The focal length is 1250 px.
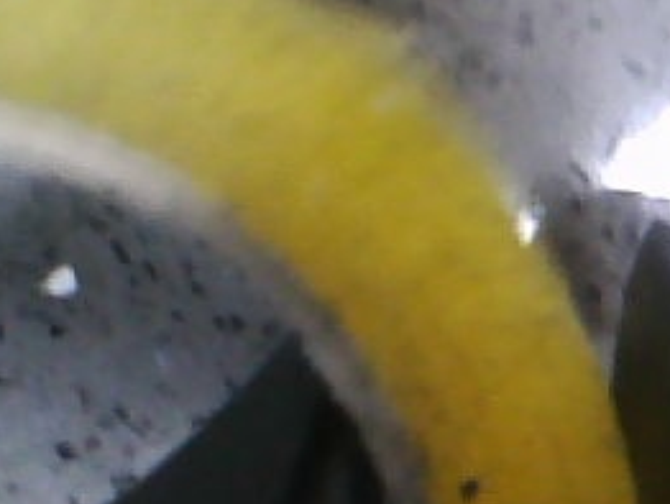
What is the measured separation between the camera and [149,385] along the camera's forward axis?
14.5 centimetres

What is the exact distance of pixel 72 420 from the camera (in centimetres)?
14.7

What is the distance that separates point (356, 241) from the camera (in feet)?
0.30

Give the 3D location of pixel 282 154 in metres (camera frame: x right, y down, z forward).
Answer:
(-0.004, -0.007, 0.090)

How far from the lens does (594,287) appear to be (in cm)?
13.7

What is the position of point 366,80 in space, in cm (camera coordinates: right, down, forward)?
(0.2, -1.2, 8.9)

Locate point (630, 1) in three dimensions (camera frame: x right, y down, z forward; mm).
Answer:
(32, -27, 131)

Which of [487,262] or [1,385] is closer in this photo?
[487,262]

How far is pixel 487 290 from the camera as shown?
3.54 inches

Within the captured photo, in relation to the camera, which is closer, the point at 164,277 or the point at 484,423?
the point at 484,423

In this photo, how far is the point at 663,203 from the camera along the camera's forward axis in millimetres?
135

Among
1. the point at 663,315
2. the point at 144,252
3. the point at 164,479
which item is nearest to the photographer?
the point at 164,479

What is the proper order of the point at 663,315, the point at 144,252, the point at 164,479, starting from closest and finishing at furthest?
the point at 164,479
the point at 663,315
the point at 144,252

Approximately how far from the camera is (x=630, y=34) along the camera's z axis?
132 mm

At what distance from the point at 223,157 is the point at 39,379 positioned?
6.4 cm

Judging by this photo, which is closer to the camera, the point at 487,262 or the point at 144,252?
the point at 487,262

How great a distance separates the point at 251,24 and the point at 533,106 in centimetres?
5.3

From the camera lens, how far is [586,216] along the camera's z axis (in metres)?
0.14

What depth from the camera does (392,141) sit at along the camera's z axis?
0.292ft

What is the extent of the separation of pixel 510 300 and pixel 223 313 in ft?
0.19

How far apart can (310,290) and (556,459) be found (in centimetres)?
2.2
